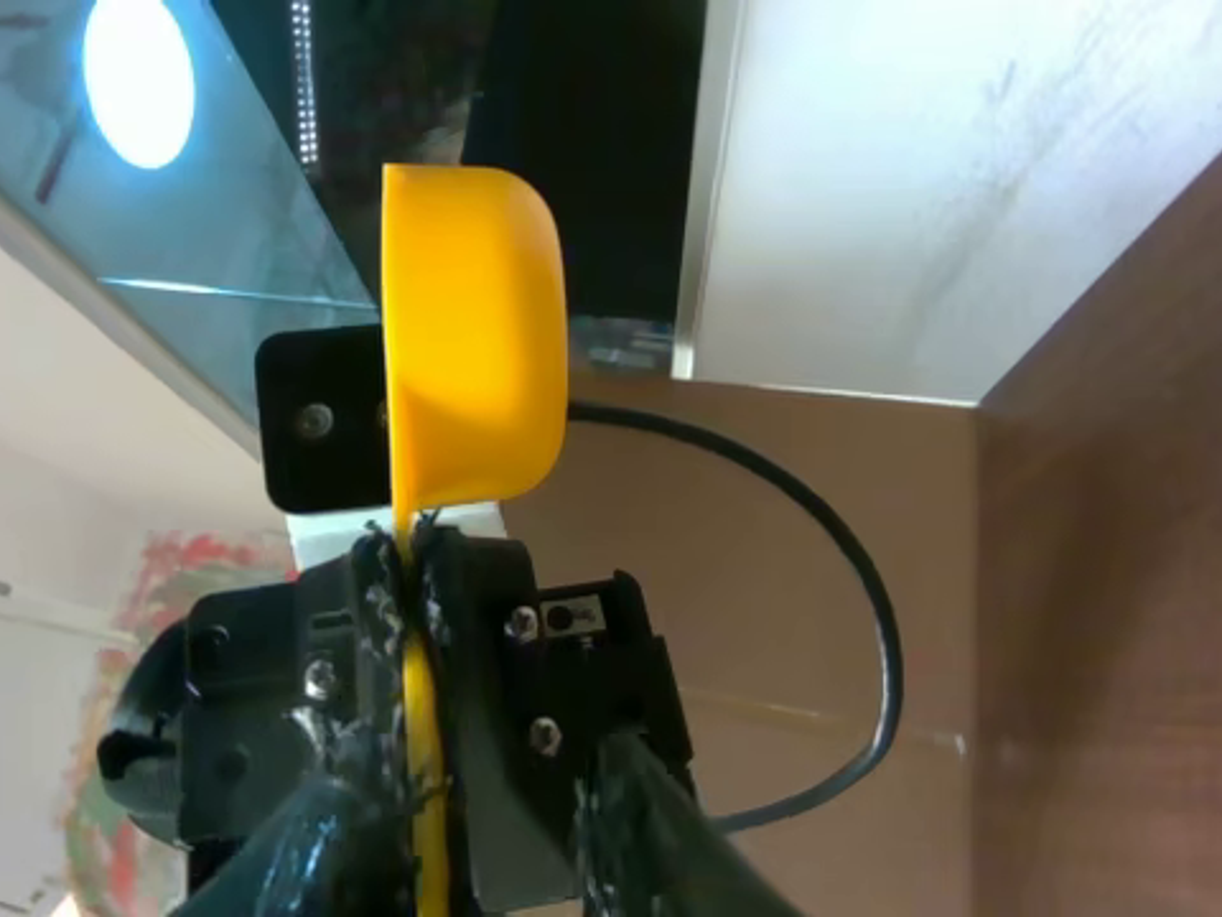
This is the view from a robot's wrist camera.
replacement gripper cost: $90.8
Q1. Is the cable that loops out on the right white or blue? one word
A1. Black

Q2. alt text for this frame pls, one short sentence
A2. A black gripper holds a yellow-orange plastic piece, with a looping black cable beside it.

Q3. What is the true length of the scoop at (474, 317), not its size in pixels?
A3. 0.053 m.

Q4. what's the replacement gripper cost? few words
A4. $90.8

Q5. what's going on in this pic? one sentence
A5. A black robotic gripper is clamped on a yellow-orange scoop-like tool, with a brown surface, a pale panel and dark glassy areas behind it.

Q6. Across, is the scoop at (474, 317) bigger than 0.015 m?
A6. Yes.

Q7. Where along the depth axis is the scoop at (474, 317), counting from the camera?
A7. 0.124 m.

